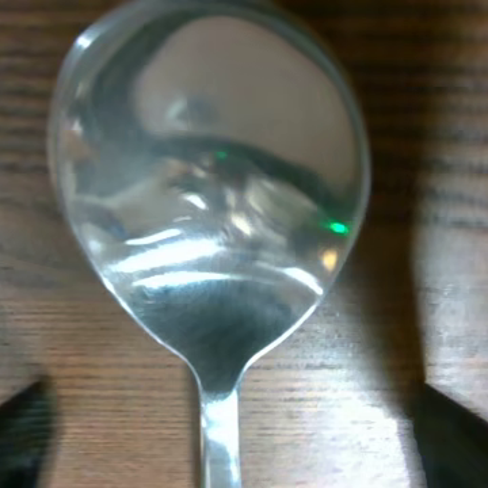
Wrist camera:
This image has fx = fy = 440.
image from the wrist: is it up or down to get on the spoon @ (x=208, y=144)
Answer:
Up.
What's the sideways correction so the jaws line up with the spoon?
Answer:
Left 2 mm.
